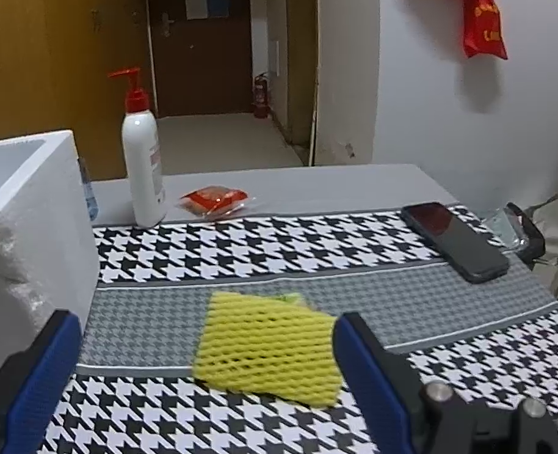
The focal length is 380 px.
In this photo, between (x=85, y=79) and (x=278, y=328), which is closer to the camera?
(x=278, y=328)

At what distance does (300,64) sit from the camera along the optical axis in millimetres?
2682

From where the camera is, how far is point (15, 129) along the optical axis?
125.2 centimetres

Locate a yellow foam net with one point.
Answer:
(267, 346)

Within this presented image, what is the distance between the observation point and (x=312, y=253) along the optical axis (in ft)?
1.40

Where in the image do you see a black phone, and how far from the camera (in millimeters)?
(453, 241), 436 millimeters

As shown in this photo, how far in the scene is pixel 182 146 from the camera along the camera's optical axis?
300.1cm

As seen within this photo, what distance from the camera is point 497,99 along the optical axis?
4.674 feet

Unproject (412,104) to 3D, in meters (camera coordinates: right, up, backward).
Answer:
(0.552, 0.477, -1.383)

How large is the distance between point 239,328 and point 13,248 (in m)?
0.17

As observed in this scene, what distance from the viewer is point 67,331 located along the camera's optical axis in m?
0.10

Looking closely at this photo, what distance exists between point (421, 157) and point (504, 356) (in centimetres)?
134.7

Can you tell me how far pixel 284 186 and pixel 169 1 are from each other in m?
3.56

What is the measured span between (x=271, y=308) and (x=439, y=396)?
20.3cm

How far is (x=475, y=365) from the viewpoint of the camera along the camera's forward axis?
0.939 feet

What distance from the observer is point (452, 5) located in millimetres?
1191

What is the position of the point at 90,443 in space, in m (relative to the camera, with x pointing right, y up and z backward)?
(-0.125, -0.156, -0.208)

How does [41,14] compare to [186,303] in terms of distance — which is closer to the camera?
[186,303]

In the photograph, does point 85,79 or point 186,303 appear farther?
point 85,79

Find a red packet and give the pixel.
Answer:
(213, 200)

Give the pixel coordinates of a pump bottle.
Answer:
[144,164]
